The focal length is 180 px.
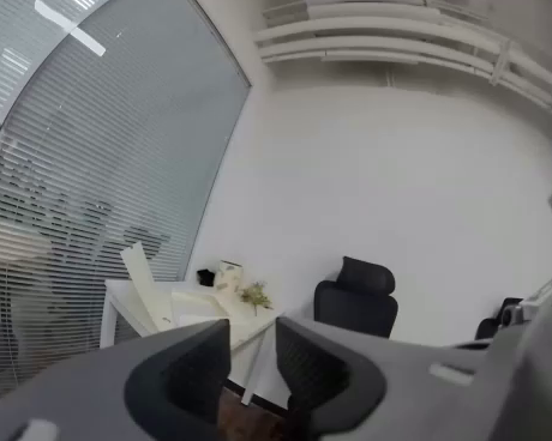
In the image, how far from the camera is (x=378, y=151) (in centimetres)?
118.9

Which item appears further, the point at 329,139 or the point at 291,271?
the point at 329,139

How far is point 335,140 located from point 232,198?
0.889 m

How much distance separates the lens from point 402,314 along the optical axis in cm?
88.2

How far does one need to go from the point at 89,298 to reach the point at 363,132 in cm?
193.2

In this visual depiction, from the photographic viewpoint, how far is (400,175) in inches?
43.48

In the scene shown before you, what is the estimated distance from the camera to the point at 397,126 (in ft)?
3.941

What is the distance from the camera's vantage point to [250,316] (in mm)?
765

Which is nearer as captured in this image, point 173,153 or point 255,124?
point 173,153

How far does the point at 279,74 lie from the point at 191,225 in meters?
1.896

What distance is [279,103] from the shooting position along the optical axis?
158.7cm

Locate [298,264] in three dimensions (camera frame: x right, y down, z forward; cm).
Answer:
(14.4, 27.6, 113.1)

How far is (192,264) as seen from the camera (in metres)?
1.065

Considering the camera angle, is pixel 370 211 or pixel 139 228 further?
pixel 370 211

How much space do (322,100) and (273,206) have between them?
3.543ft

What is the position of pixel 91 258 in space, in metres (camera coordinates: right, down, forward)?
(-0.760, 0.149, 0.509)

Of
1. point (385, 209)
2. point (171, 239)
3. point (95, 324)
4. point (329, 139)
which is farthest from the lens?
point (329, 139)

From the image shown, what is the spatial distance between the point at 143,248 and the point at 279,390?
1.192m

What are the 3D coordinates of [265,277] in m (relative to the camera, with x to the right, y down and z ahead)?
(-0.062, 0.378, 1.157)

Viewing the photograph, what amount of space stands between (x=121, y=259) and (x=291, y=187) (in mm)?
1124

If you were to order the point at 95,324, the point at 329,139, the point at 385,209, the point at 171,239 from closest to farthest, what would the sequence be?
the point at 95,324 → the point at 171,239 → the point at 385,209 → the point at 329,139

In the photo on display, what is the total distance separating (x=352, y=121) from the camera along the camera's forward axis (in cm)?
131.7

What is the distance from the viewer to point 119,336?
563mm
